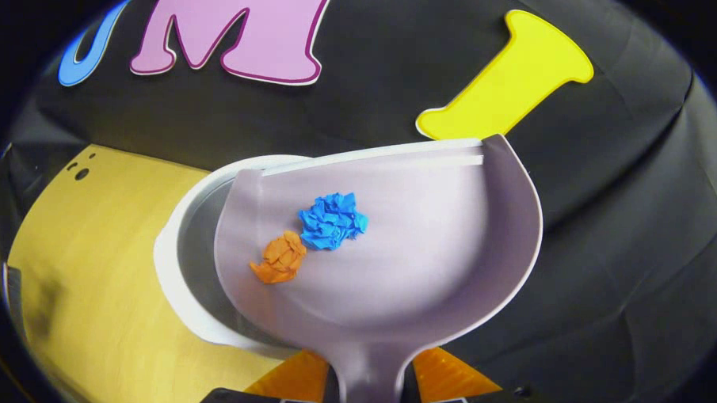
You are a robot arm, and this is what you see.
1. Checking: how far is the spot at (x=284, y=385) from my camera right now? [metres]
0.075 m.
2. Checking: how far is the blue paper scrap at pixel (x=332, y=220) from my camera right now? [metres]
0.170 m.
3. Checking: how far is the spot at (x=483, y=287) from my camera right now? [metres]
0.124 m.
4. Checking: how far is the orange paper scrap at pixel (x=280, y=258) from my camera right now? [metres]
0.166 m.
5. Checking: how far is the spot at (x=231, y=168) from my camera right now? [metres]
0.223 m.
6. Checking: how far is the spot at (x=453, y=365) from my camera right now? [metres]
0.087 m.
